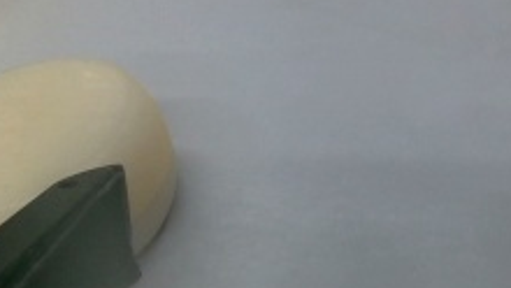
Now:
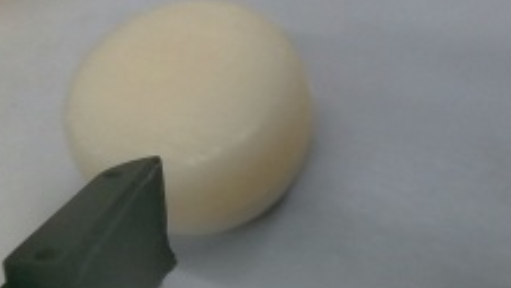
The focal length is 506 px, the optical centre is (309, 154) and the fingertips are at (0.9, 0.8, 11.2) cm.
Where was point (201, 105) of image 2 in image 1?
[54, 150]
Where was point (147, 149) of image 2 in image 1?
out of view
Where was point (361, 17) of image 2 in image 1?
[224, 79]
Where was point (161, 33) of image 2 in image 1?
[13, 93]
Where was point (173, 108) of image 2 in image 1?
[24, 157]
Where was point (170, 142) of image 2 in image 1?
[22, 190]
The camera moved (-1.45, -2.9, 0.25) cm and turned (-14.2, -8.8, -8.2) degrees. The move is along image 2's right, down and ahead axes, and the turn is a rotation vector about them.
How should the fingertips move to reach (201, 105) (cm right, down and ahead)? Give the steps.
In image 1: (54, 150)
Lens distortion: small
Corrected for the turn = (54, 150) rotated by (14.2, 8.8, 8.2) degrees = (149, -5)
Shift in y = -5 - 105 = -110 px
Pixels from centre = -5 - 154 = -159 px
Depth = (focal length * move down - pixels from centre * move ahead) / shift = (506 * (-2.9) - (-159) * 0.25) / (-110) = (-1467.4 - (-39.75)) / (-110) = -1427.65 / (-110) = 13.0 cm
Right of the camera = (x - centre x) * depth / focal length = (201 - 309) * 13.0 / 506 = -2.8 cm
Down from the camera = (y - centre y) * depth / focal length = (105 - 154) * 13.0 / 506 = -1.3 cm
From the fingertips = (right, down, depth) - fingertips = (-2.8, -1.3, 13.0) - (0.9, 0.8, 11.2) = (-3.7, -2.1, 1.8) cm
Would the fingertips close on that exact spot? no
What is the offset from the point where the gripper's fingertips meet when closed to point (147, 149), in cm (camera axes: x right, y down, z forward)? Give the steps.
In image 1: out of view, so can't triangulate
Depth ~ 12.4 cm
Right of the camera = (x - centre x) * depth / focal length = (147 - 309) * 12.4 / 506 = -4.0 cm
Down from the camera = (y - centre y) * depth / focal length = (149 - 154) * 12.4 / 506 = -0.1 cm
From the fingertips = (right, down, depth) - fingertips = (-4.0, -0.1, 12.4) - (0.9, 0.8, 11.2) = (-4.9, -0.9, 1.2) cm
Would the fingertips close on that exact spot? maybe
